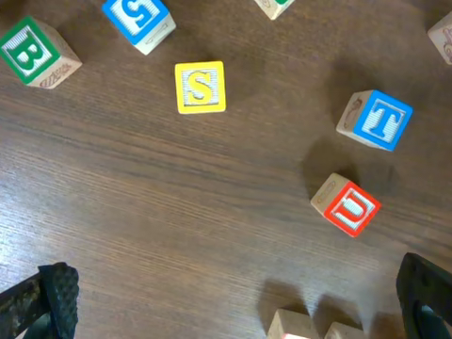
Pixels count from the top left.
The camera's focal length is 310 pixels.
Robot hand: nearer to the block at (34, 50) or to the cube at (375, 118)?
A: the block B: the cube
B: the cube
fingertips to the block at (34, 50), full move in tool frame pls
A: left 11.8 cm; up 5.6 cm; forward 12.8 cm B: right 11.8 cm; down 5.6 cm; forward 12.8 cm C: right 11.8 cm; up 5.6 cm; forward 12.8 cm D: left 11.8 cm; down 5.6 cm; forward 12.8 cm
A: left 11.8 cm; up 5.6 cm; forward 12.8 cm
